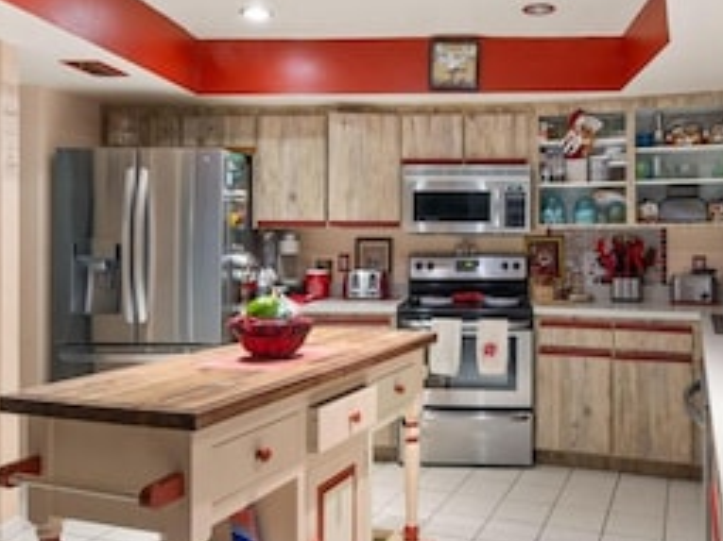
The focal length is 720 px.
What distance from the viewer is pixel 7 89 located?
3298 millimetres

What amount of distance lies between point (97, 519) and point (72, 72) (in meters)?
2.81

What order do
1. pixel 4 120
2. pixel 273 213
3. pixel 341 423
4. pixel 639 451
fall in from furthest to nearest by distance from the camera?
pixel 273 213 > pixel 639 451 > pixel 4 120 > pixel 341 423

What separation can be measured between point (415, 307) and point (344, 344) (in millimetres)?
1855

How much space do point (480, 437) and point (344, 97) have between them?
216 centimetres

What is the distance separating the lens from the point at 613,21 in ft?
12.0

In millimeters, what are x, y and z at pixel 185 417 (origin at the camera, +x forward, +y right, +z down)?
(1534, -349, 300)

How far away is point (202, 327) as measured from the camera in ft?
13.3

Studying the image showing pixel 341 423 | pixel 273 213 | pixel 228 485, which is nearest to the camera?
pixel 228 485

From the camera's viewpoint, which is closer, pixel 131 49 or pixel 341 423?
pixel 341 423

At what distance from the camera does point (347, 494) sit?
7.67ft

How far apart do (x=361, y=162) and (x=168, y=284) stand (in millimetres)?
1370

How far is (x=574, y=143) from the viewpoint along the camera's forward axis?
4236 mm

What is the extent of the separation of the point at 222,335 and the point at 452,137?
181 cm

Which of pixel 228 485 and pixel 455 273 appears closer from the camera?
pixel 228 485

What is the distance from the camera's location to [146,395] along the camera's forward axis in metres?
1.71

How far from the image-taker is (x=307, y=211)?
463cm

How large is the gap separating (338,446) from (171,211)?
224cm

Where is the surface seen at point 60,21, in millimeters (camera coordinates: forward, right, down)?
(3032, -1183, -1008)

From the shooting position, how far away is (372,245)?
4.92 m

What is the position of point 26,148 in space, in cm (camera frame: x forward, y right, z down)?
(425, -183, -69)

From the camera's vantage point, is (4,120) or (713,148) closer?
(4,120)

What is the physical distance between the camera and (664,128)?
4164 mm
